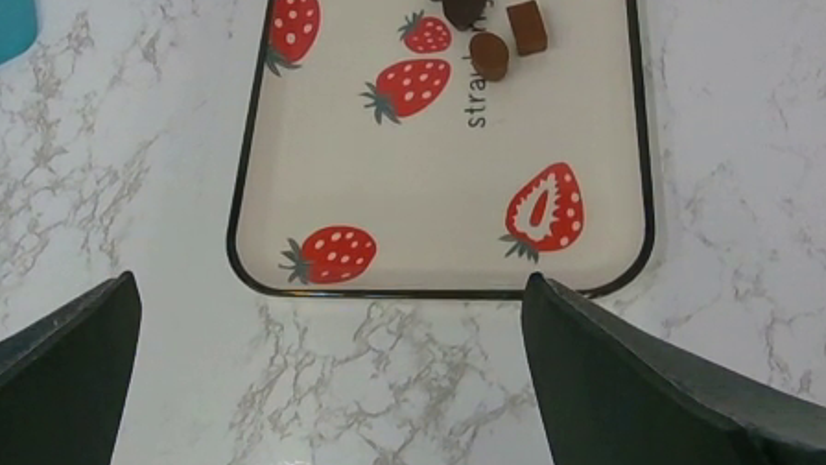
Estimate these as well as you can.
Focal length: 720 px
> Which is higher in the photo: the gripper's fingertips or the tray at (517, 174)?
The tray at (517, 174) is higher in the photo.
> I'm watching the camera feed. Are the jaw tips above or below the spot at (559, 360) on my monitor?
The jaw tips appear above the spot at (559, 360) in the image.
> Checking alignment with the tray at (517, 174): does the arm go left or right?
The tray at (517, 174) is positioned to the gripper's right.
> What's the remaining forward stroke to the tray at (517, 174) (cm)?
In the gripper's forward direction, the gap from the tips to the tray at (517, 174) measures 22.6 cm.
